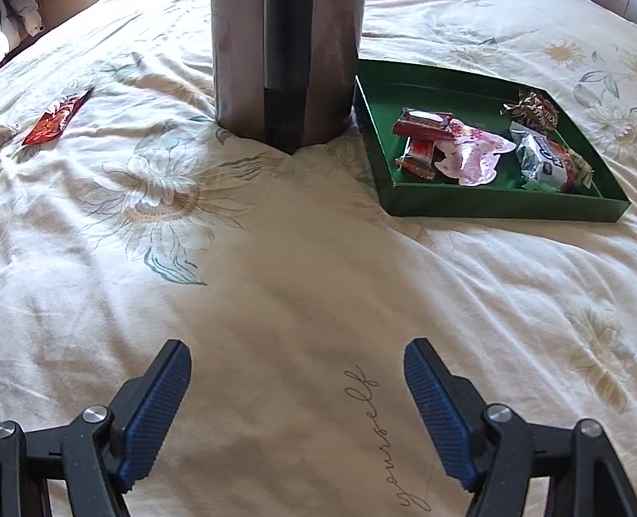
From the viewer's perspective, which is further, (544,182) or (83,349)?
(544,182)

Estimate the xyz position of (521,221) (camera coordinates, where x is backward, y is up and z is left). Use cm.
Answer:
(-27.4, 3.2, -18.4)

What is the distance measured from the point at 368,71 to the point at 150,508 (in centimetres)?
45.2

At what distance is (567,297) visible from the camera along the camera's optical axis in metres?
0.201

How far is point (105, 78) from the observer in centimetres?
37.0

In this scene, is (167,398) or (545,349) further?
(545,349)

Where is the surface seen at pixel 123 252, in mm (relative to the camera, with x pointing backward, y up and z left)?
(-205, 4, 129)

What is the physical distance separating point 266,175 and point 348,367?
16.1 centimetres

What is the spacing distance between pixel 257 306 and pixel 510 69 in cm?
57.0

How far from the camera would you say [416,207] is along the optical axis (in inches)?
10.03

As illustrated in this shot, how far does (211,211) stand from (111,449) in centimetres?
20.4

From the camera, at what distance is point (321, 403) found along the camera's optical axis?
160mm

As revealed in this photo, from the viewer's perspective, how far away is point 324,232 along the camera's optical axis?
22.4 cm

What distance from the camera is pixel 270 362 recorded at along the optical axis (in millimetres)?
168

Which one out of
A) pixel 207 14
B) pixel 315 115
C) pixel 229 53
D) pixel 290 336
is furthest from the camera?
pixel 207 14

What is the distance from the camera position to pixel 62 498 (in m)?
0.107

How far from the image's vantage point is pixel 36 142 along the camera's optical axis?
277 millimetres

